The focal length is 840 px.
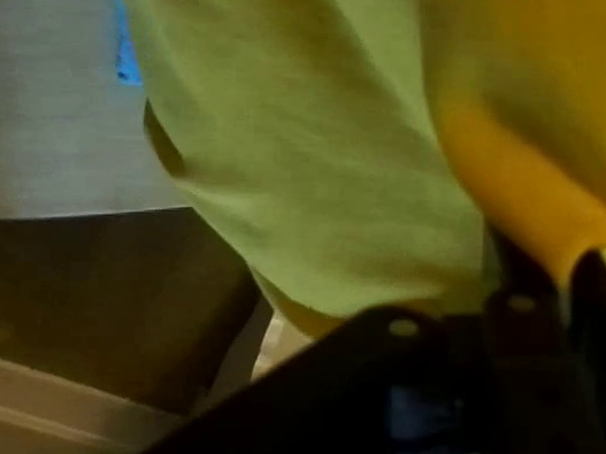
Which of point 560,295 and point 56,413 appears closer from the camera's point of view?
point 560,295

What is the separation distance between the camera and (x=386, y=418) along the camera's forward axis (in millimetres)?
119

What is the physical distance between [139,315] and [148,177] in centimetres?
61.2

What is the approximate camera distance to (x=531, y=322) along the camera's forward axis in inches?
4.79

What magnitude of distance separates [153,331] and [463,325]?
1.16 metres

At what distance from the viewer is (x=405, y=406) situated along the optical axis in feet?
0.39

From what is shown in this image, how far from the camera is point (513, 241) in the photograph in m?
0.15

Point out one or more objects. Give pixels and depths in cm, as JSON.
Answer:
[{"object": "pale seat", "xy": [2, 36], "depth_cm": 61.1}]

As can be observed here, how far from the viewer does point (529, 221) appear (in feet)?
0.44

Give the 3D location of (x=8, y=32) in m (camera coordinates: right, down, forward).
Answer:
(-0.206, -0.138, 0.610)

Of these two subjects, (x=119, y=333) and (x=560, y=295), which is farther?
(x=119, y=333)

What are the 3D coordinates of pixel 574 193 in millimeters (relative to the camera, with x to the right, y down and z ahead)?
(44, -5, 134)

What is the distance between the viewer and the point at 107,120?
640 mm

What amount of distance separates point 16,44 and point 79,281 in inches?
25.09

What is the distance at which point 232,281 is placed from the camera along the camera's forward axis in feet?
3.96

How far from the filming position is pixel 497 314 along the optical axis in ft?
0.41

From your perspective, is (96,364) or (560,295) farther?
(96,364)

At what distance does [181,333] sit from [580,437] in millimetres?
1190
